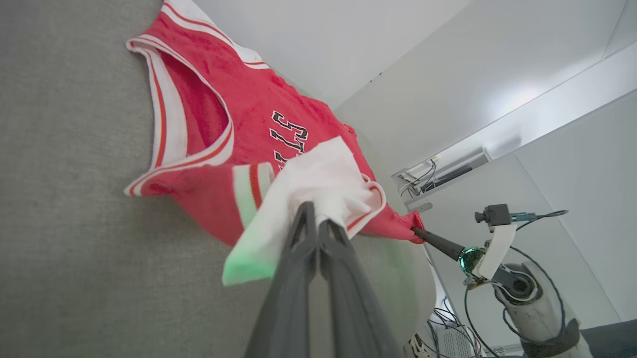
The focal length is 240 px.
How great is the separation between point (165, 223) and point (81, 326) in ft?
0.223

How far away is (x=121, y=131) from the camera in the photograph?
169mm

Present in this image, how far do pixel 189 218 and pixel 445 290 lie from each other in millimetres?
1543

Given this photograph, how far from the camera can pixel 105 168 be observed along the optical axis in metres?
0.153

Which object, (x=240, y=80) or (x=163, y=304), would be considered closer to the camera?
(x=163, y=304)

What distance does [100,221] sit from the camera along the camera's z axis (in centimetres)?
14.1

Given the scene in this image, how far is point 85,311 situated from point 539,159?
170.8 centimetres

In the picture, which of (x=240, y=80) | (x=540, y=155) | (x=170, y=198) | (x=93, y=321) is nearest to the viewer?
(x=93, y=321)

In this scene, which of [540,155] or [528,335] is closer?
[528,335]

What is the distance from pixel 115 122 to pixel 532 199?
165.4 cm

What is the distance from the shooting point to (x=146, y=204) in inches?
6.39

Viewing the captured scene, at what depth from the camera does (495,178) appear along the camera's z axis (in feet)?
4.496

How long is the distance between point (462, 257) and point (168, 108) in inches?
18.17

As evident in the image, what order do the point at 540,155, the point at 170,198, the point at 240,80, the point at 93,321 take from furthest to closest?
the point at 540,155, the point at 240,80, the point at 170,198, the point at 93,321

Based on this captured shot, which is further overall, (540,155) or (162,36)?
(540,155)

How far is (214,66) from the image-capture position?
278 mm

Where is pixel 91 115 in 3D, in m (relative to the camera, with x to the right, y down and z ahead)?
(-0.153, -0.039, 0.160)

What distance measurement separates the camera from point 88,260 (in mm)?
131

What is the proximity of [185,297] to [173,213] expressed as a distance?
0.187 feet

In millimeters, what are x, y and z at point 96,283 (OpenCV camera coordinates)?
(-123, 62, 130)

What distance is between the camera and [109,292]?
0.133m

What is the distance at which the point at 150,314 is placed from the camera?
0.143m

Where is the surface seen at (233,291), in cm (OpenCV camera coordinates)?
(-6.4, 9.1, 18.5)
